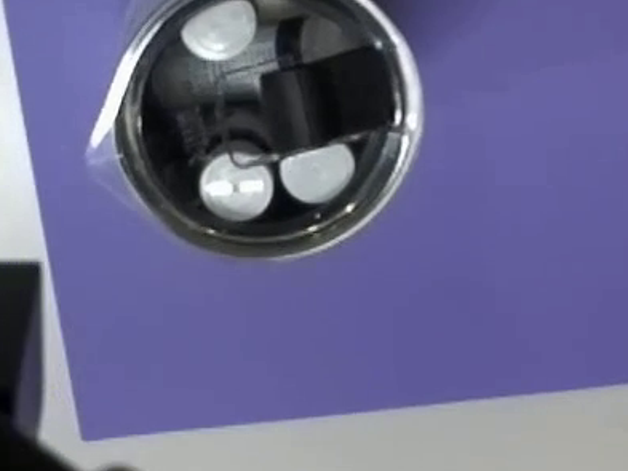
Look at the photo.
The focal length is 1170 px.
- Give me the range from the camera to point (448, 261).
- 45.2 cm
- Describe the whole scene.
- A round, clear container with a spout sits on a purple sheet, which lies on a pale surface. Rounded white shapes and dark shapes are visible within the container's rim. Part of a dark object shows at the lower left edge.
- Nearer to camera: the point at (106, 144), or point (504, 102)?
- the point at (106, 144)
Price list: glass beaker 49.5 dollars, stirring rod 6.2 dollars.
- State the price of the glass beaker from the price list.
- The glass beaker is priced at 49.5 dollars.
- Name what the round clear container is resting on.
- A purple sheet.
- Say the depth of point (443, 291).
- 45.6 cm
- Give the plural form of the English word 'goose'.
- The plural of 'goose' is 'geese'.
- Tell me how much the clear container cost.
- The photo doesn't show what the container cost, so I can't tell.
